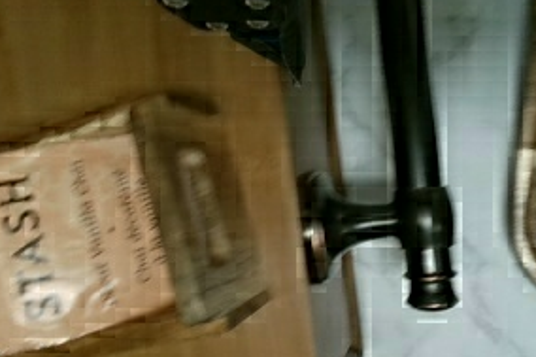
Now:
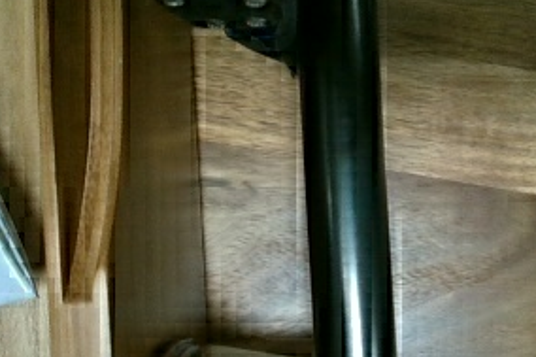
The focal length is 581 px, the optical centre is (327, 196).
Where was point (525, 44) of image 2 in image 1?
out of view
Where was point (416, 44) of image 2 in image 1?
out of view
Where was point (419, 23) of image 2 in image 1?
out of view
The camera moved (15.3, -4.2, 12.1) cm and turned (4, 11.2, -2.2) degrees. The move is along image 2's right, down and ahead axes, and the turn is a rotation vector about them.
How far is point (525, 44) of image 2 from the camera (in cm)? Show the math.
Match in image 1: out of view, so can't triangulate
Depth ≈ 21.5 cm
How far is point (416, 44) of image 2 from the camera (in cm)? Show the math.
Match in image 1: out of view, so can't triangulate
Depth ≈ 21.4 cm
